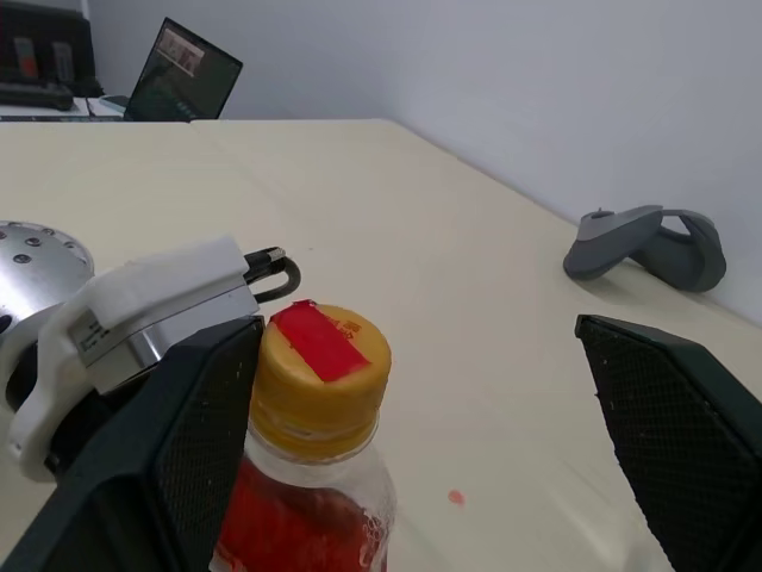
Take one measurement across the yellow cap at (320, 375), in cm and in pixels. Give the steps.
Physical span ≈ 3.3 cm
Edges: (300, 458), (337, 308)
Span in pixels = √((337 - 300)² + (458 - 308)²) = 154 px
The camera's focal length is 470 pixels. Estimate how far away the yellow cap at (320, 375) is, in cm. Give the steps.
Distance from the camera = focal length · physical span / span in pixels = 470 · 3.3 / 154 = 10.1 cm
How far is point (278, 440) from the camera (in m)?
0.098
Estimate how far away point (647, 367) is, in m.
0.078
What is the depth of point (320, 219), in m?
0.503
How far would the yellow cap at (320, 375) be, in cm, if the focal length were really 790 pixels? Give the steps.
Distance from the camera = focal length · physical span / span in pixels = 790 · 3.3 / 154 = 16.9 cm
